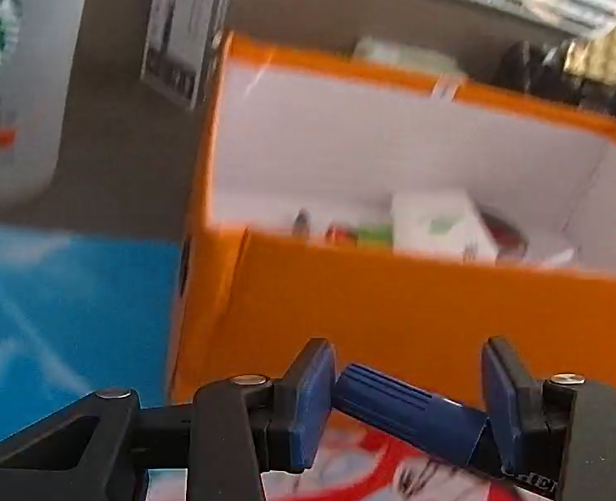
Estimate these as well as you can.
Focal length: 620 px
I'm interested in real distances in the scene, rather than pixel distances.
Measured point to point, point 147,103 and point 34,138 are sixteen centimetres apart.
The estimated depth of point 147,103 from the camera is forty-nine centimetres.
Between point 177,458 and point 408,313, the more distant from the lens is point 408,313.
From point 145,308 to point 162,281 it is two centimetres.
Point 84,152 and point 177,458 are thirty-six centimetres apart.
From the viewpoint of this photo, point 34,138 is thirty-four centimetres away.
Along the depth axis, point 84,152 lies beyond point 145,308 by ten centimetres.
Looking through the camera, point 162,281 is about thirty-three centimetres away.
